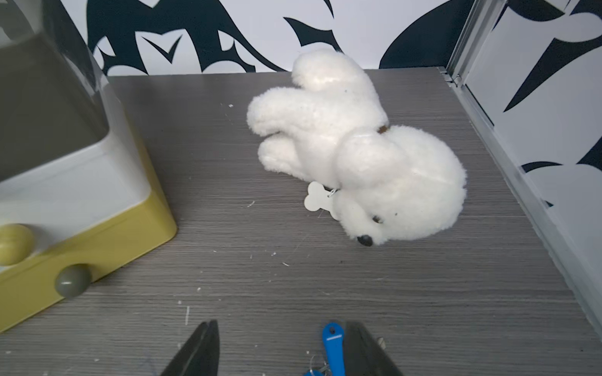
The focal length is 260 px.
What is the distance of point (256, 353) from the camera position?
0.757ft

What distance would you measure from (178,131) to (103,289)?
24.0 cm

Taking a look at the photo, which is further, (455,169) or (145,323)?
(145,323)

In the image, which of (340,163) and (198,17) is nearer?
(340,163)

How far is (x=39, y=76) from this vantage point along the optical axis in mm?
141

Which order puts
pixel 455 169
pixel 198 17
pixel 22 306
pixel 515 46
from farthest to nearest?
pixel 198 17
pixel 515 46
pixel 22 306
pixel 455 169

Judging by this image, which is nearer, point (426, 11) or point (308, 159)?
point (308, 159)

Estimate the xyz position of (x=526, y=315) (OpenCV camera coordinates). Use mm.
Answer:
(207, 109, 251)

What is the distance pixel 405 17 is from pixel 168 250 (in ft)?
1.79

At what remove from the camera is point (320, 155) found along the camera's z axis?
0.903 feet

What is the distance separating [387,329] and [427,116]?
335mm

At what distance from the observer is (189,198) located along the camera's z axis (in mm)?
332

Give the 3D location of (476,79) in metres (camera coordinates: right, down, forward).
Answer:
(0.323, -0.188, 0.495)

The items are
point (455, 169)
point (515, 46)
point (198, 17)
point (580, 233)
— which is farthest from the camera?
point (198, 17)

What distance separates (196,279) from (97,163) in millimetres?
142

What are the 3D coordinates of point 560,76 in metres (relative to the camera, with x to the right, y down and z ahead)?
(0.335, -0.135, 0.353)

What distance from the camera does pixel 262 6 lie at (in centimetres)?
47.2

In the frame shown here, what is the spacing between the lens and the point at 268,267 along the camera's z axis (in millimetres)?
277

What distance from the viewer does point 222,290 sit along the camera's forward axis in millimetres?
263

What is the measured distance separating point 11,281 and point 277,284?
235mm

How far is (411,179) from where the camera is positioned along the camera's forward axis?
0.21 metres

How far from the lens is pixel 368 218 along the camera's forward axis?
0.866 feet

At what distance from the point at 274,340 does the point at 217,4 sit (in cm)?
52.1
